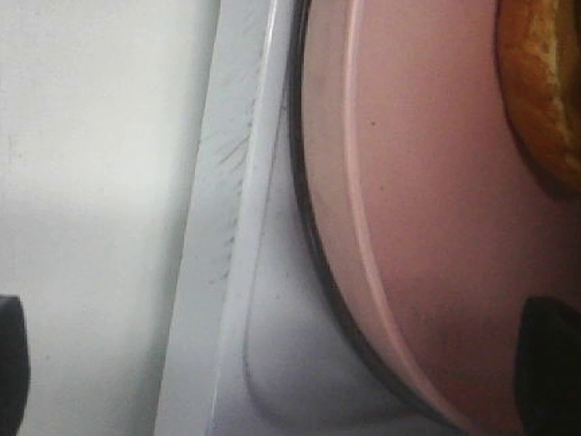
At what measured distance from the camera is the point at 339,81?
0.14 m

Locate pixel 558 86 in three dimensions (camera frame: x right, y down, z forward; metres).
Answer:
(0.081, -0.040, 0.204)

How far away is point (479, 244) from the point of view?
0.23 meters

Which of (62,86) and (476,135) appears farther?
(476,135)

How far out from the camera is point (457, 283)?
22.3 cm

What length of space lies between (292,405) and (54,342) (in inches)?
2.90

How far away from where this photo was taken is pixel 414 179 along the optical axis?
0.21m

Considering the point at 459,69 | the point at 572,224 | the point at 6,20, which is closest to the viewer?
the point at 6,20

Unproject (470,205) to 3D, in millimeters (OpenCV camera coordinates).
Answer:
(59, -4, 224)

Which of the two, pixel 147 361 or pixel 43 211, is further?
pixel 147 361

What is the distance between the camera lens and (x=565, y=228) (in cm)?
25.3

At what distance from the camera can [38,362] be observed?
0.664ft

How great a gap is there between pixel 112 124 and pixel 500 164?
0.426 feet

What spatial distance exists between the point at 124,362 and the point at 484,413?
111 mm

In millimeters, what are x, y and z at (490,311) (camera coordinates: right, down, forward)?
(67, 31, 232)

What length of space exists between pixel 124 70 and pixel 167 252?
0.06m

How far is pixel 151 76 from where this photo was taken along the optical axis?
0.679 ft

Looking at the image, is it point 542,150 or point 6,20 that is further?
point 542,150

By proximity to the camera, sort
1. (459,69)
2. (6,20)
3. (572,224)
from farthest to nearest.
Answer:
(572,224)
(459,69)
(6,20)

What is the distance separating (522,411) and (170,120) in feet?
0.45

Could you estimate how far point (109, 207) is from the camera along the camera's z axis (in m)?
0.21

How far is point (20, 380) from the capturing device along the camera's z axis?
11.6cm

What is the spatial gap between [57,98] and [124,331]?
77mm
